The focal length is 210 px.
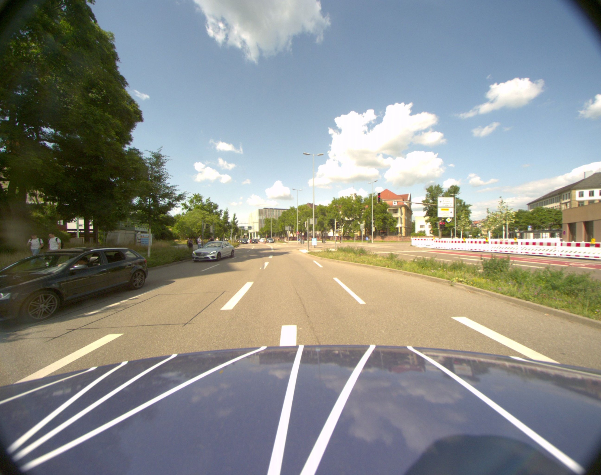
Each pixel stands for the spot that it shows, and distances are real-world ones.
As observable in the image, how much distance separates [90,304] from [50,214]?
174ft

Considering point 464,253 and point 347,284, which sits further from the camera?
point 464,253

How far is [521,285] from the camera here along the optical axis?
556cm

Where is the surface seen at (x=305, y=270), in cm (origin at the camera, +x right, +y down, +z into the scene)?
(21, 152, 1047)

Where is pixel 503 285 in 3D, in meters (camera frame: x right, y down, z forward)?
(5.50, 1.25, 5.77)

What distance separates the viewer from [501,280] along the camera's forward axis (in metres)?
5.91

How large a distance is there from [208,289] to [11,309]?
13.1 feet

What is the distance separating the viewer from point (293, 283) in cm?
757

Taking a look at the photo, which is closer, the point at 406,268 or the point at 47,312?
the point at 47,312

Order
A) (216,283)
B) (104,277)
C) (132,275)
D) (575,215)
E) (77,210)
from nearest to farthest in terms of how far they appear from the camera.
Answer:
(104,277) → (132,275) → (216,283) → (77,210) → (575,215)

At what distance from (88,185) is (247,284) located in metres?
13.8

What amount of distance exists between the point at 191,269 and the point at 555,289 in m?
14.3

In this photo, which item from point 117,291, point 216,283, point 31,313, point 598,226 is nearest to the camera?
point 31,313

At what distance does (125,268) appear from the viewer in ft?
21.3

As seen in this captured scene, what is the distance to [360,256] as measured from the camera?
565 inches

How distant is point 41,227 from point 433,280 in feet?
111

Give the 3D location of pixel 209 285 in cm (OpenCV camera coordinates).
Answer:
(-343, 170, 782)

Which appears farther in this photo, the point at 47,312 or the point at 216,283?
the point at 216,283

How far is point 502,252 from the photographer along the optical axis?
681 inches

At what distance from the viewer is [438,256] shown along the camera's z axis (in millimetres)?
16250

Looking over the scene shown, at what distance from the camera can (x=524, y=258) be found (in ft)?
44.8

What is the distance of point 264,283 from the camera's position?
26.1 ft

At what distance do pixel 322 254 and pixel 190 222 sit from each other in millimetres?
37716
